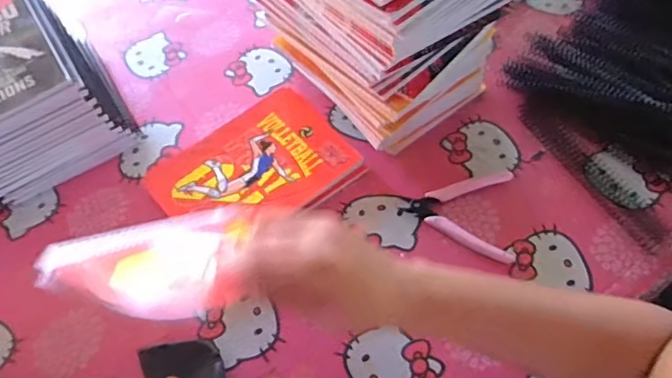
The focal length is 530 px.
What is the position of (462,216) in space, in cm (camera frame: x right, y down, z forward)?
(13.2, 2.9, 54.7)

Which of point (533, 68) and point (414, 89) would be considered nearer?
point (414, 89)

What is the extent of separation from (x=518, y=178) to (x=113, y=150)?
46.6 centimetres

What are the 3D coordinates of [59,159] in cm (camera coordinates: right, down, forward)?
(-30.8, -3.3, 60.4)

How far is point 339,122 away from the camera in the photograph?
2.054 ft

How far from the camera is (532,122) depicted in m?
0.59

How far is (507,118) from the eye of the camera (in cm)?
60.1

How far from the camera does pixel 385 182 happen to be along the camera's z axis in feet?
1.91

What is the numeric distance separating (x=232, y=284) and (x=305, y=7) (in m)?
0.30

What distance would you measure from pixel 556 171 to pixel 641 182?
0.279ft

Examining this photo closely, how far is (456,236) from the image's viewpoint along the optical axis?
0.53m

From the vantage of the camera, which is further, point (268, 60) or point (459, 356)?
point (268, 60)

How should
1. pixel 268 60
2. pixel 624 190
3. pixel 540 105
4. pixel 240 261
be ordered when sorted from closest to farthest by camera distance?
pixel 240 261, pixel 624 190, pixel 540 105, pixel 268 60

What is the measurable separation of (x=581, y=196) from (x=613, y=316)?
0.667ft

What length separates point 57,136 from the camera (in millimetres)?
583

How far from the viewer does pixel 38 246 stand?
1.919 feet

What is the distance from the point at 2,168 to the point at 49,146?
0.163 feet

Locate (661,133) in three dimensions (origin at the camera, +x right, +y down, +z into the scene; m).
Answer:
(0.342, -0.058, 0.542)

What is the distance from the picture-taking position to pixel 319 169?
57.8 cm

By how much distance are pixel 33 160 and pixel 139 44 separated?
0.770 feet

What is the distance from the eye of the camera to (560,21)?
667 mm

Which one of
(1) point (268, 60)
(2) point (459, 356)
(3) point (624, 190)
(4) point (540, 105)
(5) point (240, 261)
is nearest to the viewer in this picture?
(5) point (240, 261)

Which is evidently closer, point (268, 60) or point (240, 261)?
point (240, 261)
